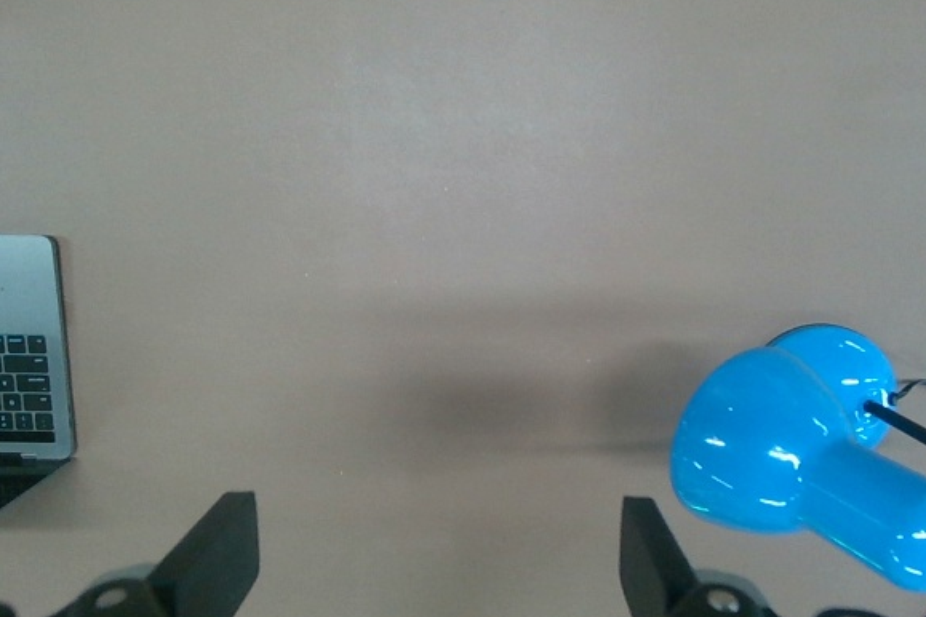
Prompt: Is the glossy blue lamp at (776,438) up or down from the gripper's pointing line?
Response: It's down.

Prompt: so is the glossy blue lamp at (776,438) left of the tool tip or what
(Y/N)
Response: N.

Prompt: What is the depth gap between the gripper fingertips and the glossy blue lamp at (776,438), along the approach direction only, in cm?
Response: Roughly 16.3 centimetres ahead of the tips.

